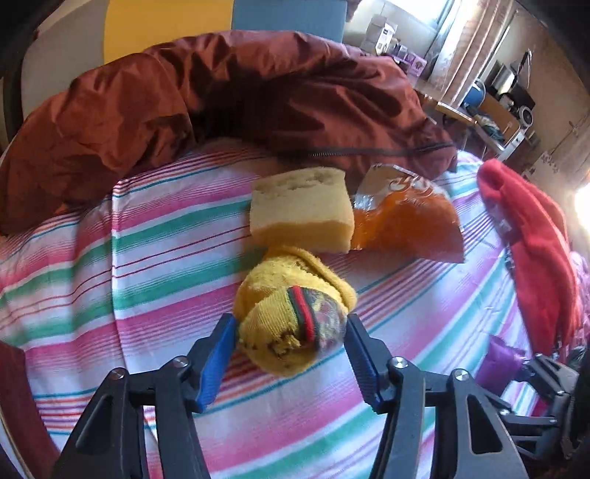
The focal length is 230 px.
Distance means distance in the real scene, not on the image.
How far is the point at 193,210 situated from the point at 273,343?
0.122 metres

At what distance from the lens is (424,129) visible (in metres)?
0.228

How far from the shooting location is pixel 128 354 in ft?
0.341

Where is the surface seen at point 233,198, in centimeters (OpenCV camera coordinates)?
(-4.5, -4.7, 17.3)

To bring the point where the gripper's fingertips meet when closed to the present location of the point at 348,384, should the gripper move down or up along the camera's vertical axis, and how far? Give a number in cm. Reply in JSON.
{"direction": "down", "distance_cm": 4.8}

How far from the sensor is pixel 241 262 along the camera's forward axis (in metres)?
0.150

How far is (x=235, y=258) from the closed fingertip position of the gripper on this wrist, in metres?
0.054

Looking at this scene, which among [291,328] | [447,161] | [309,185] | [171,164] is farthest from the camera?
[447,161]

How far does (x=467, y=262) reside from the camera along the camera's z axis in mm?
206

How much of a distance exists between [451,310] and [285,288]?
0.572 feet

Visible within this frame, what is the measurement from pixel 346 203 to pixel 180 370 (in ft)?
0.400

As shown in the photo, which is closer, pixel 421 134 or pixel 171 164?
pixel 171 164

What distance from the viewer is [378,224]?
149 mm

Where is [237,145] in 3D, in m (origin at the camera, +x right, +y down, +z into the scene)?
(-0.052, -0.112, 0.203)

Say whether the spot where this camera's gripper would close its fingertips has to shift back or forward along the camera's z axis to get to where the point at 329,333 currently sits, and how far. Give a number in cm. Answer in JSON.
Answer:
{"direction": "back", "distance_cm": 3.8}

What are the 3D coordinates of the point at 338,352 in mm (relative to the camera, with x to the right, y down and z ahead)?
(32, 62, 137)

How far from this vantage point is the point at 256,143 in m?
0.202

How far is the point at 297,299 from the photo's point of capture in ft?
0.319

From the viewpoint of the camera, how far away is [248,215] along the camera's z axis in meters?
0.168

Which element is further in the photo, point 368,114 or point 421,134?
point 421,134

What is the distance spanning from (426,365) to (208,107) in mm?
294

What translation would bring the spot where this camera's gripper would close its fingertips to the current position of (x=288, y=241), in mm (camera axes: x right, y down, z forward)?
(0, -44, 2)

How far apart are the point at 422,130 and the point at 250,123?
220mm

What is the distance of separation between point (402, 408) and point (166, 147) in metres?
0.232

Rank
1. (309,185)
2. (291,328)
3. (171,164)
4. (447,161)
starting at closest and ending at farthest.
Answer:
(291,328) < (309,185) < (171,164) < (447,161)

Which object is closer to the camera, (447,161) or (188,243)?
(188,243)

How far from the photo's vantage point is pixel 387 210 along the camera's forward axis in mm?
146
